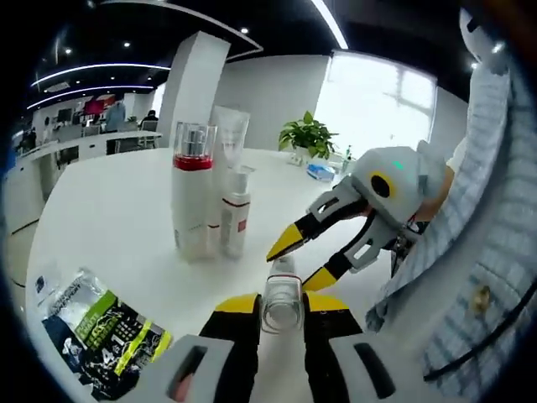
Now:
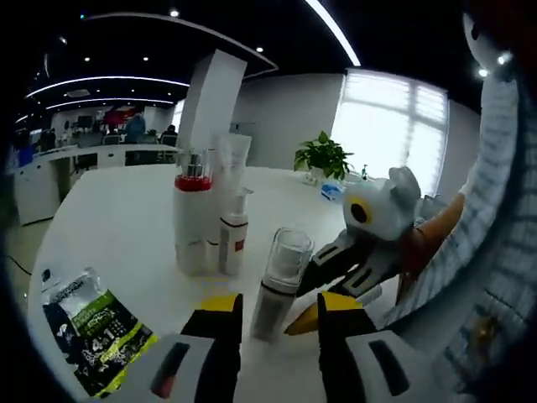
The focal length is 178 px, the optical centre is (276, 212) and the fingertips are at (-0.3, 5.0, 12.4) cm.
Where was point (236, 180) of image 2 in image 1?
[235, 158]
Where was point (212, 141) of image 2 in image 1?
[213, 117]
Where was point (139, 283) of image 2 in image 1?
[139, 276]
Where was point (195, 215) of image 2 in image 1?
[196, 196]
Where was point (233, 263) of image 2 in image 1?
[236, 244]
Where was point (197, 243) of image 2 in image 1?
[199, 227]
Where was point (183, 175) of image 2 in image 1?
[182, 153]
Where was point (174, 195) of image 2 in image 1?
[173, 175]
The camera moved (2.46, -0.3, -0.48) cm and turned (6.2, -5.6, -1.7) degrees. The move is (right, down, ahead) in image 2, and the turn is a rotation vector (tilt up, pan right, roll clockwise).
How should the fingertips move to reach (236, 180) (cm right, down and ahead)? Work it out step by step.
Match in image 1: (235, 158)
Lens distortion: small
With the camera's turn undone = (235, 158) rotated by (-6.2, 5.6, 1.7) degrees = (255, 178)
Parallax in x = 255 - 236 = 19 px
Pixels from centre = 255 - 276 = -21 px
Depth = (focal length * move right - pixels from centre * move ahead) / parallax = (178 * 2.46 - (-21) * (-0.48)) / 19 = (437.88 - 10.08) / 19 = 427.8 / 19 = 22.5 cm
Right of the camera: about -5.3 cm
Down from the camera: about -4.2 cm
Offset = (right, down, depth) - fingertips = (-5.3, -4.2, 22.5) - (-0.3, 5.0, 12.4) = (-5.0, -9.2, 10.1) cm
Is that point where the fingertips would close? no
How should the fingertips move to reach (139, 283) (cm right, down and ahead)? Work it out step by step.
Match in image 1: (139, 276)
Lens distortion: too large to triangulate
Depth by eye: about 15.6 cm
Right of the camera: about -16.8 cm
Down from the camera: about 8.7 cm
Offset = (right, down, depth) - fingertips = (-16.8, 8.7, 15.6) - (-0.3, 5.0, 12.4) = (-16.5, 3.7, 3.2) cm
Is that point where the fingertips would close? no
